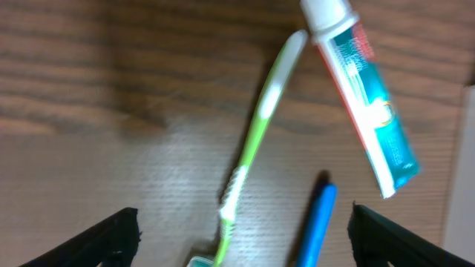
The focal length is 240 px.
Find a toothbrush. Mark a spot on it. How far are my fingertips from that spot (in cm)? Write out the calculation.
Where the fingertips would meet: pixel (237, 219), depth ≈ 9.5 cm
Toothbrush: pixel (280, 70), depth ≈ 13.3 cm
Ahead = object depth - fingertip depth = 13.3 - 9.5 = 3.8 cm
Right of the fingertips ≈ 2.4 cm
Down from the fingertips ≈ -6.9 cm
Distance = sqrt(ahead^2 + right^2 + down^2) = sqrt(3.8^2 + 2.4^2 + (-6.9)^2) = 8.2 cm
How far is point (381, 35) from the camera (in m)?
0.14
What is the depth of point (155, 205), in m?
0.15
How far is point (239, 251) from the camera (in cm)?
17.2
